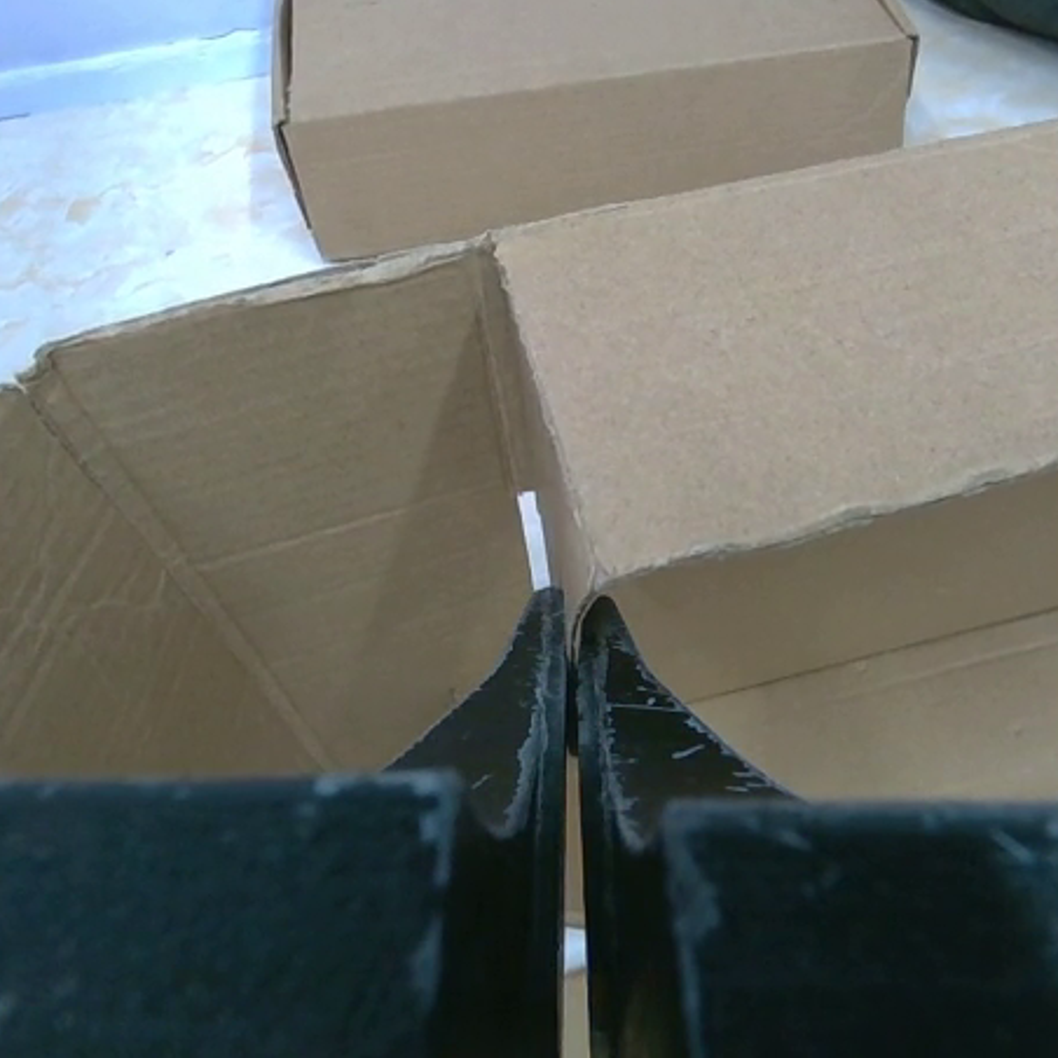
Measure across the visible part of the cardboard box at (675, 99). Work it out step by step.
Physical size ~ 25.9 cm
Endpoints: (275, 99), (904, 99)
Size in pixels = 904 - 275 = 629 px
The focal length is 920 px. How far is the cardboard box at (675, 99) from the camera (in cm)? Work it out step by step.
Depth = focal length * physical size / size in pixels = 920 * 25.9 / 629 = 37.9 cm
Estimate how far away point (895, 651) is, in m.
0.284
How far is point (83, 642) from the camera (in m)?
0.165
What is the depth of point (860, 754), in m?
0.265
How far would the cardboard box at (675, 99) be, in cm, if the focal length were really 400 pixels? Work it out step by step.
Depth = focal length * physical size / size in pixels = 400 * 25.9 / 629 = 16.5 cm
